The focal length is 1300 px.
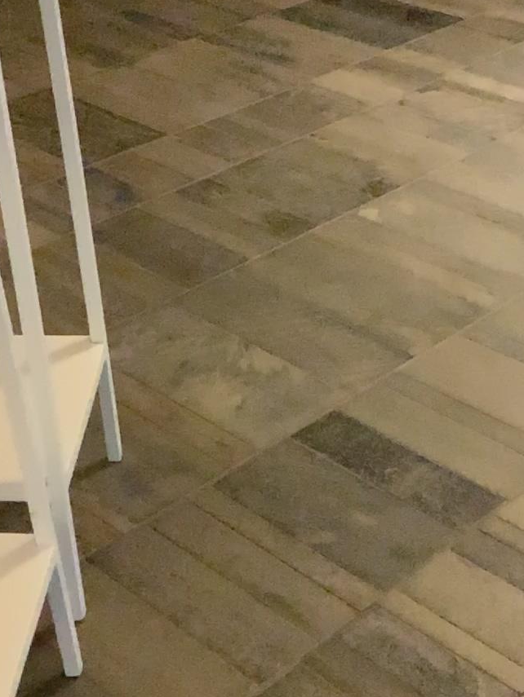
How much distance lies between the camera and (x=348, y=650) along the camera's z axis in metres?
2.14

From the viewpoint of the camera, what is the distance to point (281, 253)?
336 cm

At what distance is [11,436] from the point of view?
1.80m

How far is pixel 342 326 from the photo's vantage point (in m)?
3.04

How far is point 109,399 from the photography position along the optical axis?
255 cm

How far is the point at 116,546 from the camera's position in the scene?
2.38 meters

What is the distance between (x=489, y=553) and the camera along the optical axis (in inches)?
92.5

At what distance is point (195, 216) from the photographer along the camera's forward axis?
3541 millimetres

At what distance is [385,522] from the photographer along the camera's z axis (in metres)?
2.43
